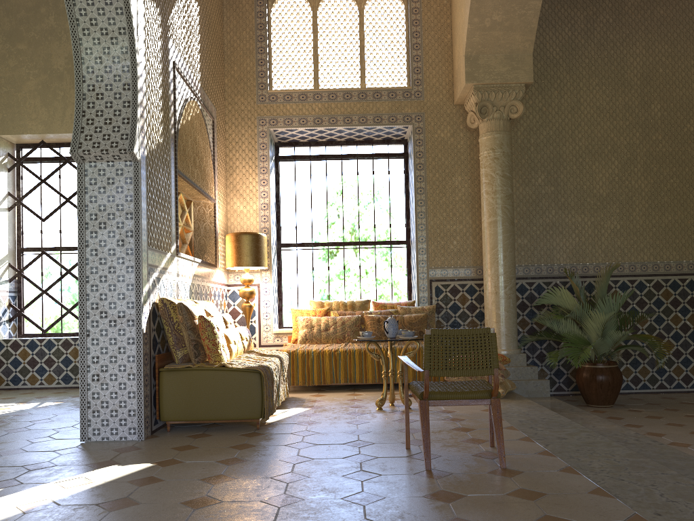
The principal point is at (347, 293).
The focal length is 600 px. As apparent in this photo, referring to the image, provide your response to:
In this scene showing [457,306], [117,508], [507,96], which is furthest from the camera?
[457,306]

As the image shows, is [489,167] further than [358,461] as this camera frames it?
Yes

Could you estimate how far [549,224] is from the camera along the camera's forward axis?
11693mm

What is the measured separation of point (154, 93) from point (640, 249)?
9.28 meters

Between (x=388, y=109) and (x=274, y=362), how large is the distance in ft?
20.1

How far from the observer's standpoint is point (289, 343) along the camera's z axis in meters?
11.1

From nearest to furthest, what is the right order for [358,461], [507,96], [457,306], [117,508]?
1. [117,508]
2. [358,461]
3. [507,96]
4. [457,306]

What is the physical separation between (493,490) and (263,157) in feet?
28.7

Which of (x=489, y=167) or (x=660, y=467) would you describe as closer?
(x=660, y=467)

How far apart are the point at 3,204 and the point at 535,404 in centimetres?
1061

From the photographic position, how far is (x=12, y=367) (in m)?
11.6

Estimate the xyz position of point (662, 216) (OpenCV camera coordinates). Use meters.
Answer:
(6.15, -1.52, 11.69)

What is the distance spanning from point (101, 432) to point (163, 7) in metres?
5.40

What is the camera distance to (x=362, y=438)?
254 inches

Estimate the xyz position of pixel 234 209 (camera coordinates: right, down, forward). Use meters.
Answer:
(-2.20, -1.65, 11.70)

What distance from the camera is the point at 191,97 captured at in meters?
9.10

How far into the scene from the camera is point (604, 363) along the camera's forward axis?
10086 millimetres

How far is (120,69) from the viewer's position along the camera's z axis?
6688 mm

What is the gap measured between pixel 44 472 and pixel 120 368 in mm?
1490

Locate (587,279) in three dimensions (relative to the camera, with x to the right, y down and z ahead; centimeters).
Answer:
(468, -28, 1165)

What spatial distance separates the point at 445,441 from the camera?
620 centimetres

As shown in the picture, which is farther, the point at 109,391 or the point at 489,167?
the point at 489,167

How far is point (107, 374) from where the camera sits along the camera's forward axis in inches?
261
